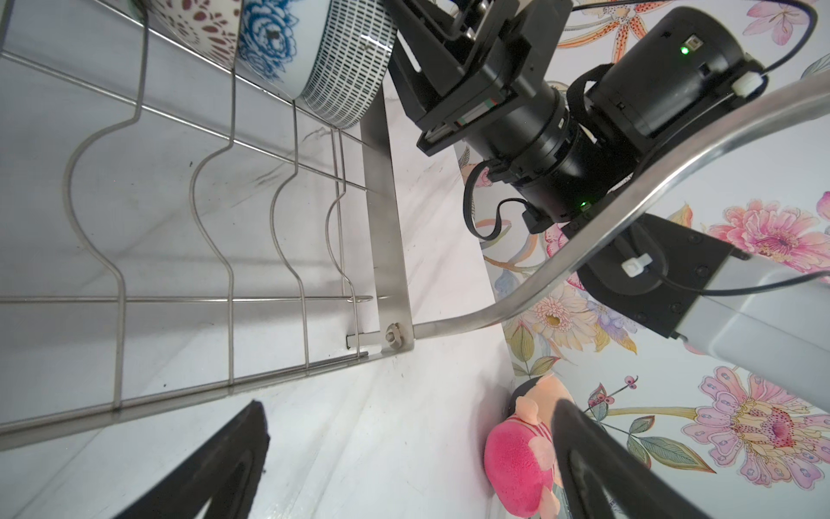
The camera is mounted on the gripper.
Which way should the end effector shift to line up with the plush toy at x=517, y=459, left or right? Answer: right
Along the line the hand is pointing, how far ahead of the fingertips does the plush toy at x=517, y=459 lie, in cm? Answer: approx. 12.8 cm
